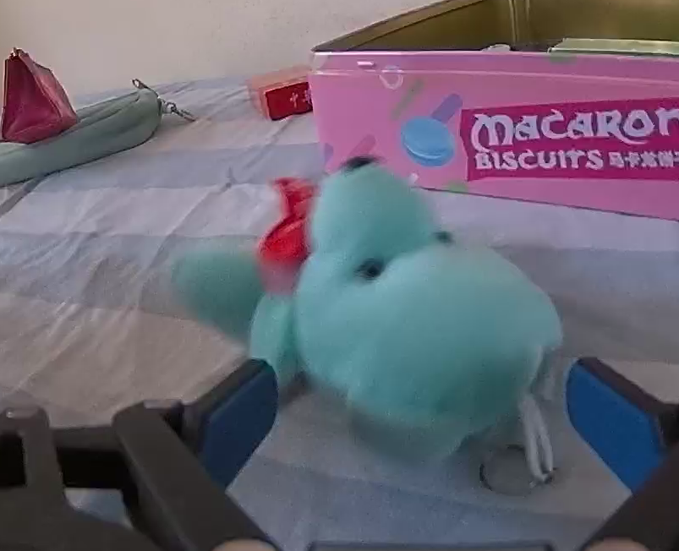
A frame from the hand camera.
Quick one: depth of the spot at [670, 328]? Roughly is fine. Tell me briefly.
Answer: About 19 centimetres from the camera.
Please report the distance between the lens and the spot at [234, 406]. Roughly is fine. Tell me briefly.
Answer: Around 11 centimetres.
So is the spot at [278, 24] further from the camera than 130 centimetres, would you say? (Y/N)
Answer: N
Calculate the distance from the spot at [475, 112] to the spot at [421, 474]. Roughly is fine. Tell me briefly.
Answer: About 17 centimetres apart.
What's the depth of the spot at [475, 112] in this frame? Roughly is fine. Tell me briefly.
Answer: The camera is 27 centimetres from the spot at [475, 112].
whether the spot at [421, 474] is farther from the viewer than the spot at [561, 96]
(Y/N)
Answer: N
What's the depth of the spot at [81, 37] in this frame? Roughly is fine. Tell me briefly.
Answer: It's 71 centimetres away.
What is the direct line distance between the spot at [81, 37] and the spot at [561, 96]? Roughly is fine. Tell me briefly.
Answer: It comes to 67 centimetres.
